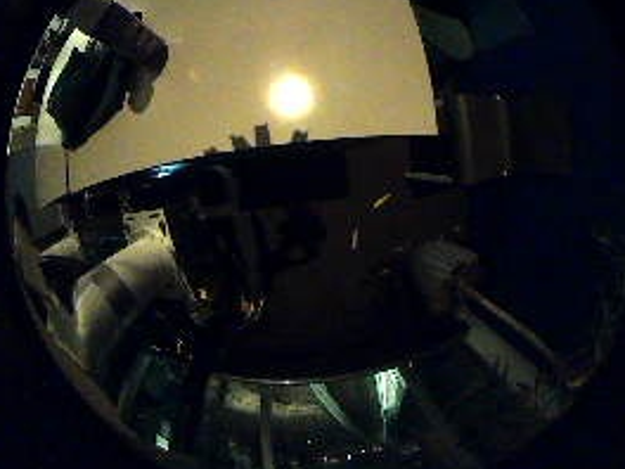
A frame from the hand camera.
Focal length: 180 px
<question>Range to point (266, 344)? Tell me briefly.</question>
<answer>Approximately 146.2 cm.</answer>
<question>how far point (377, 233) from point (266, 344)
Tell me briefly.</question>
<answer>Roughly 131.5 cm.</answer>
<question>does the camera sit more than 22 cm from point (465, 50)
(yes/no)</question>
<answer>Yes</answer>
<question>depth of point (401, 254)
Tell me briefly.</question>
<answer>125.6 cm.</answer>
